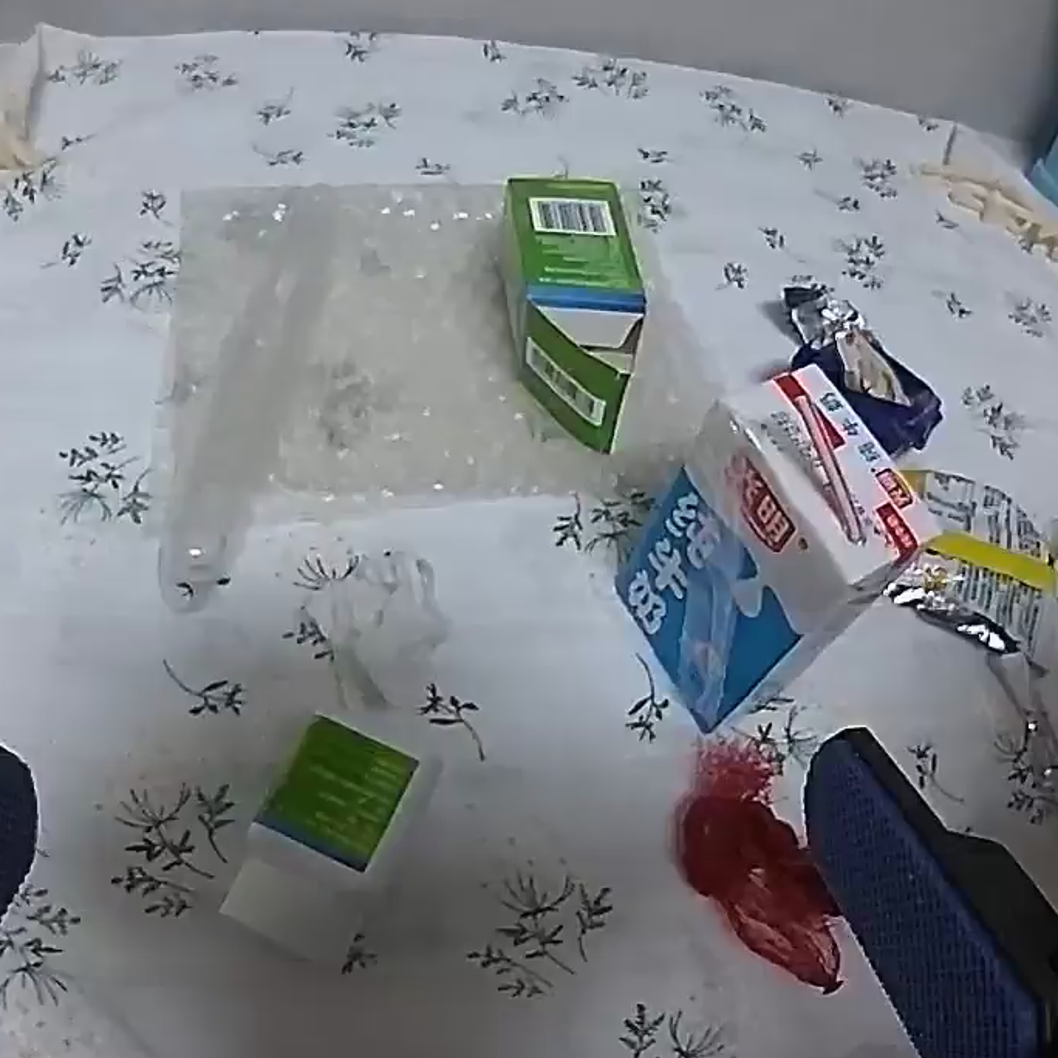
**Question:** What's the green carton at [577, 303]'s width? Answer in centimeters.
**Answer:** Approximately 5.1 centimeters.

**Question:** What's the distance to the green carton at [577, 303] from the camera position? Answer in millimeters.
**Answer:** Estimated at 347 millimeters.

